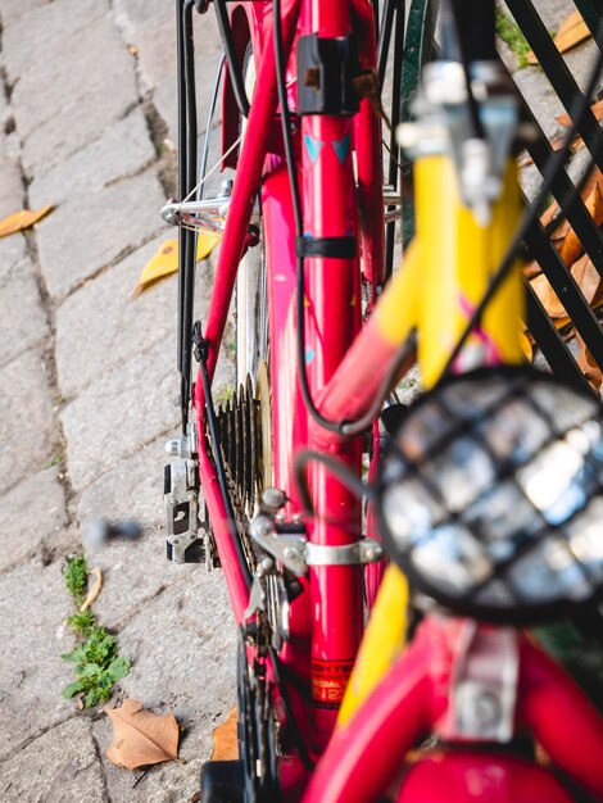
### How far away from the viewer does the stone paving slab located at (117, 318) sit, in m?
1.609 meters

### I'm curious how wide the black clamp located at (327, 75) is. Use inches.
1.3 inches

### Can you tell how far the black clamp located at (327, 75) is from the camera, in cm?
84.7 centimeters

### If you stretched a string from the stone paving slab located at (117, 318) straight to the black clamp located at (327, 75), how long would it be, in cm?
79.6 centimeters

